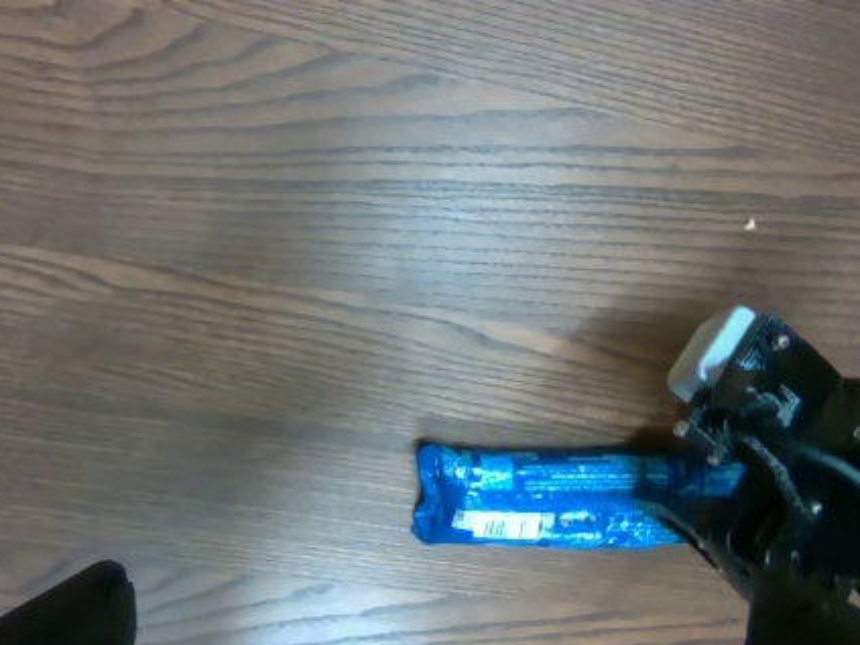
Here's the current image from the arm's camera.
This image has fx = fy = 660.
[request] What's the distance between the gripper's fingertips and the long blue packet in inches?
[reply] 11.2 inches
